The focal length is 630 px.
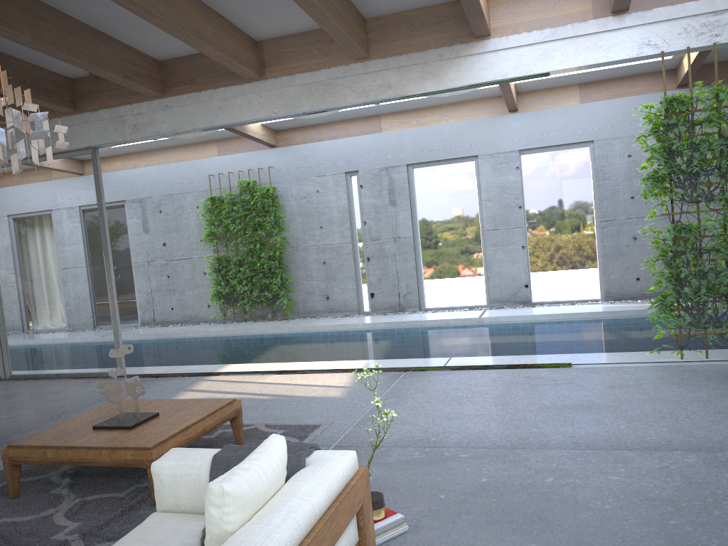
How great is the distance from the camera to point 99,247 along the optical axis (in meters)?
7.52

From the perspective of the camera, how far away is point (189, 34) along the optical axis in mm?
5291

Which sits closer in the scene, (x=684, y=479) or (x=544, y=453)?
(x=684, y=479)

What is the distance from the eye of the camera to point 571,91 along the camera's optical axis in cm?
973

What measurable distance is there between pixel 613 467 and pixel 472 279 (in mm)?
6954

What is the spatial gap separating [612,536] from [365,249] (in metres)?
8.30

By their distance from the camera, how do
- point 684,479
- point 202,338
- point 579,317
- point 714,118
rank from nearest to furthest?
point 684,479 → point 714,118 → point 579,317 → point 202,338

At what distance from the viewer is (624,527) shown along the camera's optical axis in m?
2.89

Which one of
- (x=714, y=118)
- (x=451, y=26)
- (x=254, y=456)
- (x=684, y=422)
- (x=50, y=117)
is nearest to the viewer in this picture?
(x=254, y=456)

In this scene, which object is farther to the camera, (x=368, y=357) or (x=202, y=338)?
(x=202, y=338)

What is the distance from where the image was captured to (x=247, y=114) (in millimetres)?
6631

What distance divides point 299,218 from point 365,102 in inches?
200

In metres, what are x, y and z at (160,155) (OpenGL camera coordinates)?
(-3.88, 2.24, -12.02)

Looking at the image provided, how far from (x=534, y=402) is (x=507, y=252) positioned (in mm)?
5480

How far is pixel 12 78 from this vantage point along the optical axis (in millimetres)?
6414

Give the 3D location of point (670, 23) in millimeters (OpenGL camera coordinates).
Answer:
(2617, 2126, -5379)

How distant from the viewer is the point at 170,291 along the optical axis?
12112 millimetres

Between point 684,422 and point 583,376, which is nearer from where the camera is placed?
point 684,422

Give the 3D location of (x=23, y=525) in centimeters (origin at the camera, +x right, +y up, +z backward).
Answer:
(-190, -141, -352)

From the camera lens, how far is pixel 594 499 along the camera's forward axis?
10.5 ft

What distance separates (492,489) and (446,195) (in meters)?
7.45

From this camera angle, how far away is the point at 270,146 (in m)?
11.3

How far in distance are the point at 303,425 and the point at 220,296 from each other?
7.10 meters
